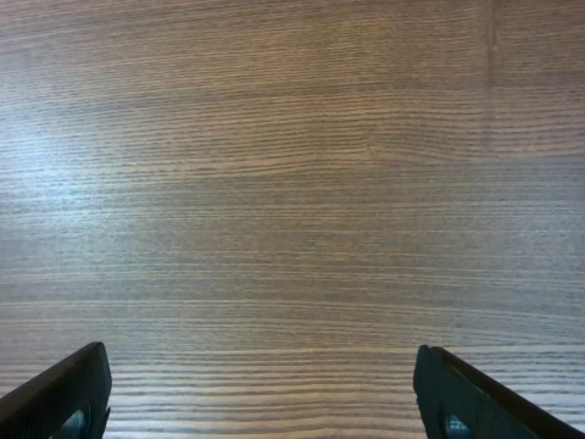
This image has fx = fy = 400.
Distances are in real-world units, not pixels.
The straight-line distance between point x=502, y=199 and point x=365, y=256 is 9 cm.
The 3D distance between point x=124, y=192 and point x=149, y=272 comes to 6 cm.
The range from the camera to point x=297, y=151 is 26 cm.
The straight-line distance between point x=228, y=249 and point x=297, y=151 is 8 cm.
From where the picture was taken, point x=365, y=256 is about 26 cm away.
